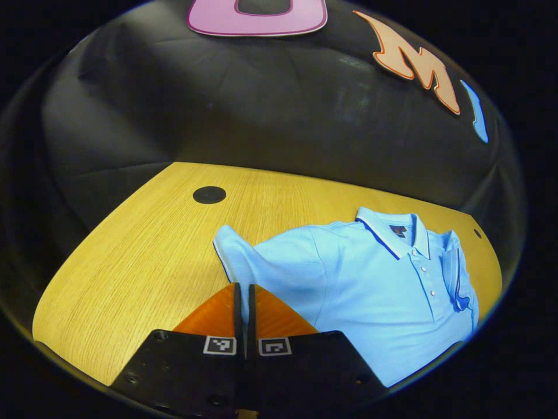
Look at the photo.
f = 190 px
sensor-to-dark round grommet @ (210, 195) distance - 257mm.
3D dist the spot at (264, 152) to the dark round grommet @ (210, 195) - 141mm.
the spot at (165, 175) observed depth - 288mm.
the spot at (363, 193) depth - 366mm.
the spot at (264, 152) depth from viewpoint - 330mm.
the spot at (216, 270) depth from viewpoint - 157mm.
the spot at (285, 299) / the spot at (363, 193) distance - 306mm.
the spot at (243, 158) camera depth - 335mm.
